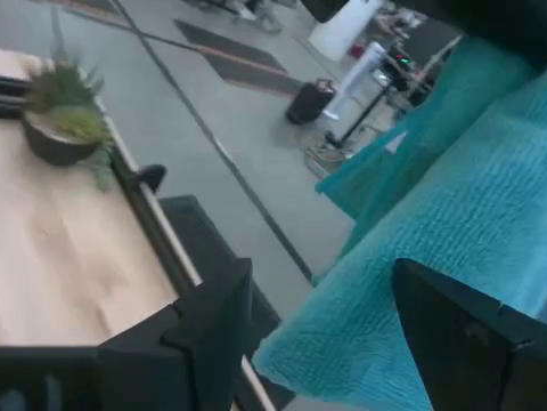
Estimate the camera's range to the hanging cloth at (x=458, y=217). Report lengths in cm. 10.6 cm
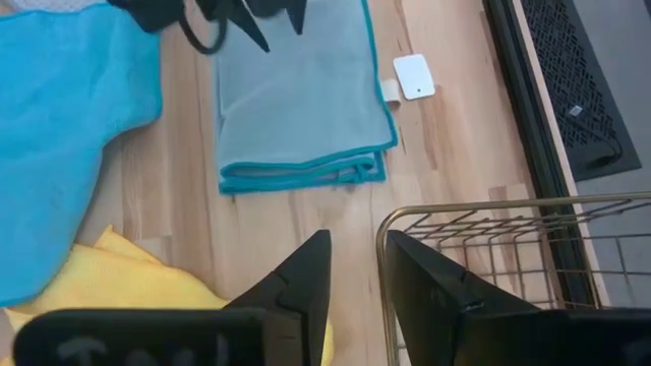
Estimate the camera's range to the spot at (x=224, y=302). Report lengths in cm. 28.8 cm
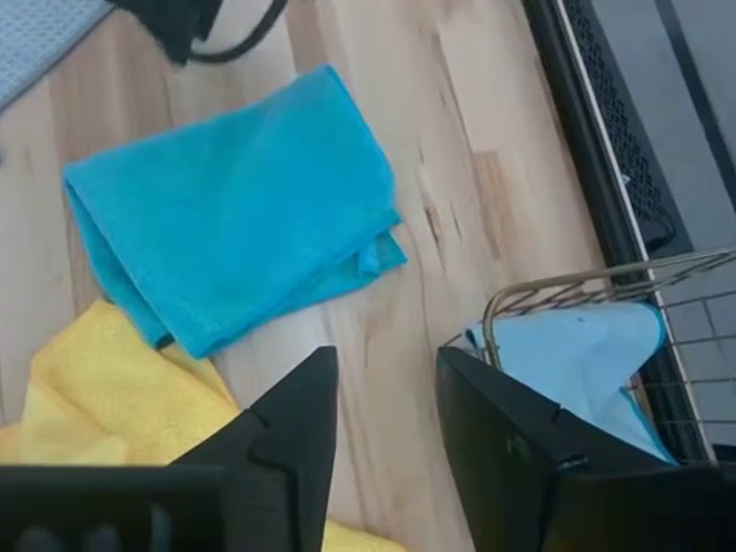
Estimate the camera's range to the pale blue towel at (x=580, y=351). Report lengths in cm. 32.0 cm
